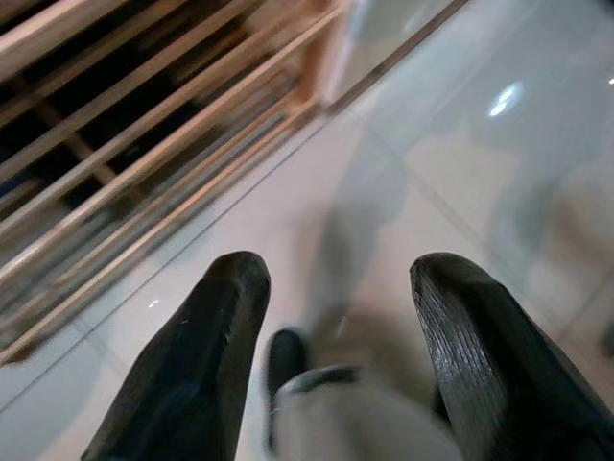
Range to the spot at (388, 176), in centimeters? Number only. 69.1
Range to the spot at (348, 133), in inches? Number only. 27.2
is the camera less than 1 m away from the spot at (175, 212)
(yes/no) Yes.
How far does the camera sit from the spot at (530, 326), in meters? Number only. 0.066
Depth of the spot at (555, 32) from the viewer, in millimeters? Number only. 854
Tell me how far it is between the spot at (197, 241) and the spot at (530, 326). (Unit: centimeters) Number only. 59.9
